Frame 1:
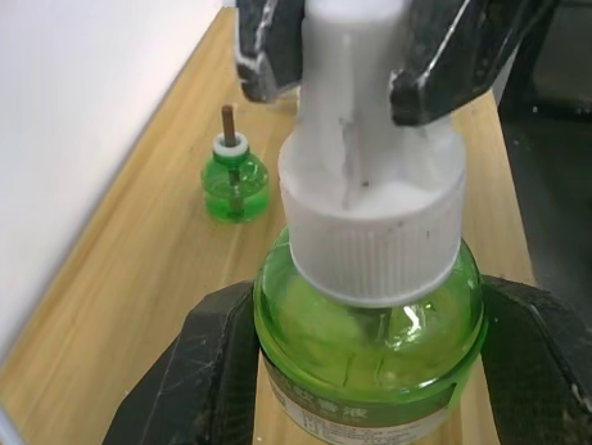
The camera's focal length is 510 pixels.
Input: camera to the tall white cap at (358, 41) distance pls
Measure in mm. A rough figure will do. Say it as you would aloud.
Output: fifty-seven millimetres
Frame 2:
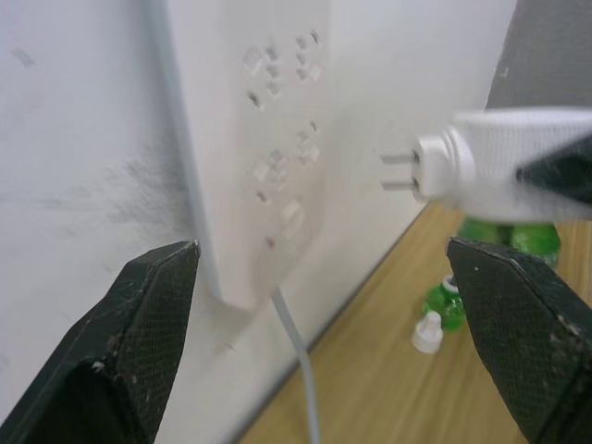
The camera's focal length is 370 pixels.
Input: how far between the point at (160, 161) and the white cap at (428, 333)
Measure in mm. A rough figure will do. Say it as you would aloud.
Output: two hundred ninety-six millimetres
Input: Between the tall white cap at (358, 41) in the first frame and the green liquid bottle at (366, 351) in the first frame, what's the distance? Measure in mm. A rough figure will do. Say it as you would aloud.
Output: forty-four millimetres
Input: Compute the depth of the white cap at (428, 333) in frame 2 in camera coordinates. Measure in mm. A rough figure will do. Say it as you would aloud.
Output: three hundred forty-one millimetres
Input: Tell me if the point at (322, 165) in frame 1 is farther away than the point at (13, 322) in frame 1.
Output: no
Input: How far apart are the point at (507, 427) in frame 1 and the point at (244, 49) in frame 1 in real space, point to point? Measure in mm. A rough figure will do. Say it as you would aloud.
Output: sixty-seven millimetres
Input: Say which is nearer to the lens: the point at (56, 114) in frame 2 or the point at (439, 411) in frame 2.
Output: the point at (56, 114) in frame 2
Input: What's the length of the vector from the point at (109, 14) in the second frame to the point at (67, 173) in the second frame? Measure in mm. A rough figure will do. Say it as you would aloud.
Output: fifty-one millimetres
